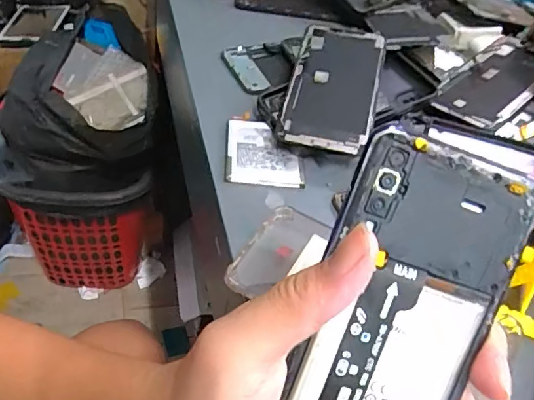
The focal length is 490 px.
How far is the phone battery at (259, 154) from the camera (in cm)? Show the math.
Edges: (225, 170), (302, 170)
Physical span ≈ 6.3 cm
Span in the image = 302 - 225 = 77 px
Depth = focal length * physical span / span in the image = 490 * 6.3 / 77 = 40.1 cm
